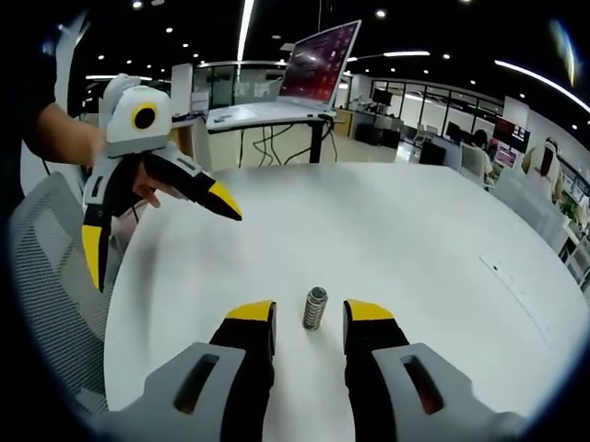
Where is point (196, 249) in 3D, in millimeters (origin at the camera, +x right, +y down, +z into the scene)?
(-141, 42, 232)

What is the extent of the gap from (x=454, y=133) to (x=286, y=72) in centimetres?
508.9

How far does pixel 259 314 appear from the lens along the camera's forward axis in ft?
0.294

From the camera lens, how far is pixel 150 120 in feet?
0.410

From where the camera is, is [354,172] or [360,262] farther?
[354,172]

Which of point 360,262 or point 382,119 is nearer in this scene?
point 360,262

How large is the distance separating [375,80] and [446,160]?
3501 mm

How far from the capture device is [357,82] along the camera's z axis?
190.75 inches

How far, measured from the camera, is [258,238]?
262 mm

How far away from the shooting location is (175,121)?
1.412m

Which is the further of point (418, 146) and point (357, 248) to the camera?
point (418, 146)

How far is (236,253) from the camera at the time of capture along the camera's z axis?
0.235 m

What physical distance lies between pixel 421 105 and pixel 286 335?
6299 millimetres

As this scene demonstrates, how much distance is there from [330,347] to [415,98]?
6417 mm

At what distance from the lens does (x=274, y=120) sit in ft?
1.082

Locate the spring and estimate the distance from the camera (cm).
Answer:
(315, 308), 13.9 cm

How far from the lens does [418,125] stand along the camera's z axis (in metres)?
4.253

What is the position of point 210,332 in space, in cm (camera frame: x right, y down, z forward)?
(-8.6, 10.8, 14.5)
